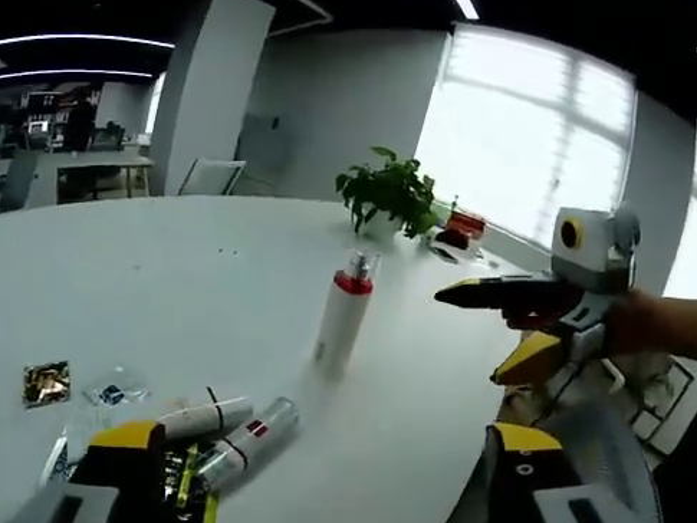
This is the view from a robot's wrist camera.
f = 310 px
Question: Tell me if the surface at (431, 321) is nearer to the camera than 0.3m.
Answer: No

Question: Work out how far the surface at (256, 178) is from the camera's viewpoint. Tell me briefly.
Answer: Close to 3.63m.

Question: Find the distance between the surface at (213, 138) and the surface at (431, 321). Tell me briefly.
Answer: Around 2.84m, point to point.

Question: camera to the surface at (115, 219) distance pls
Tell me briefly.
Answer: Approximately 0.65m.

Question: Can you measure the surface at (234, 428) to the surface at (256, 178)? Tell me briefly.
Answer: Just about 3.75m.

Question: is the camera less than 2m away from the surface at (213, 138)
Answer: No

Question: From where the camera stands, is the surface at (234, 428) or the surface at (483, 160) closer? Tell me briefly.
Answer: the surface at (234, 428)

